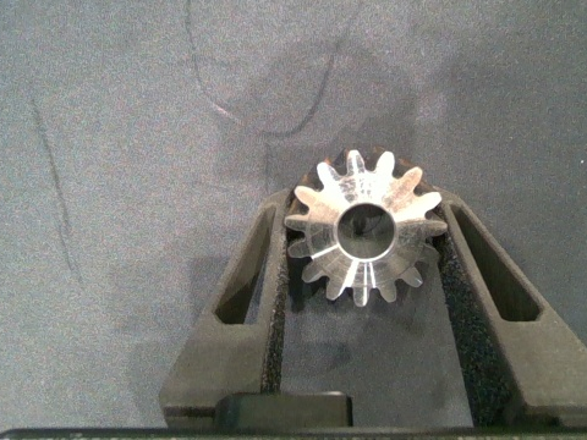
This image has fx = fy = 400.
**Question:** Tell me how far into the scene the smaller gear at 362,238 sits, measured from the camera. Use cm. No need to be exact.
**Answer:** about 10 cm

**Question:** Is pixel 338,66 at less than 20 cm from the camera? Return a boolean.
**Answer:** true

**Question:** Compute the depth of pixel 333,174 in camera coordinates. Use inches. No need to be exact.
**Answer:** about 4 in

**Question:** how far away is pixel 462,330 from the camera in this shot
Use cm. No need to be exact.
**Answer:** about 9 cm

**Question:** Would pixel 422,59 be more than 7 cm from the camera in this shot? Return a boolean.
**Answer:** true

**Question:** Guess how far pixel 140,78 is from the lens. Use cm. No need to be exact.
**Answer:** about 12 cm

